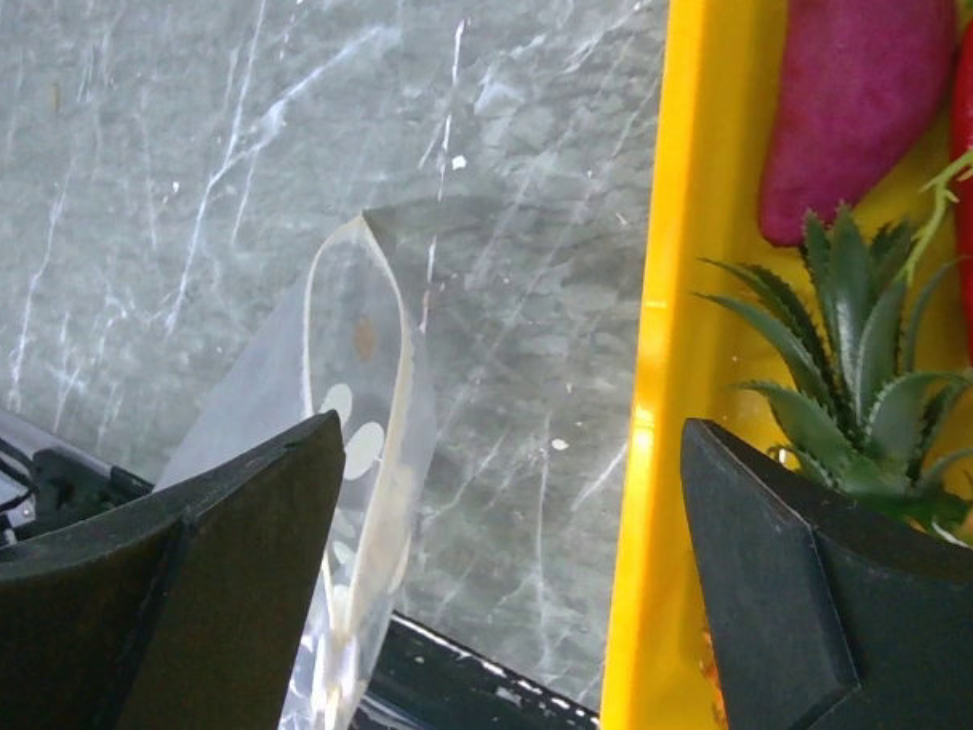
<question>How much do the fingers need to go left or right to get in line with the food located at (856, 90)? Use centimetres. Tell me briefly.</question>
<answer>Roughly 10.3 cm right for the food located at (856, 90).</answer>
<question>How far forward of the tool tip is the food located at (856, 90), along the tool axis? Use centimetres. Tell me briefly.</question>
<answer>Estimated 11.4 cm.</answer>
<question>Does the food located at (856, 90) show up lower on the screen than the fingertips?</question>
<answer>No.</answer>
